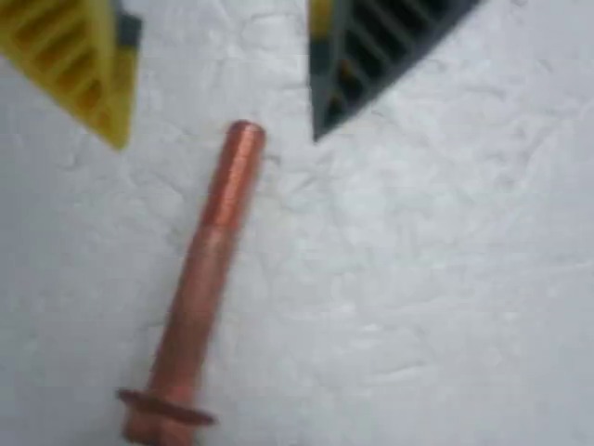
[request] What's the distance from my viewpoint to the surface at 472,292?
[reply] 0.202 m or so.
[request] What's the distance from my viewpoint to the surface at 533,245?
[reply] 0.196 m or so.
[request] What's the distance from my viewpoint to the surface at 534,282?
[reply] 0.197 m or so.
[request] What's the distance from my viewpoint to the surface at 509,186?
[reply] 0.198 m or so.
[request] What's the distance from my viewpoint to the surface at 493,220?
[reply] 0.199 m or so.
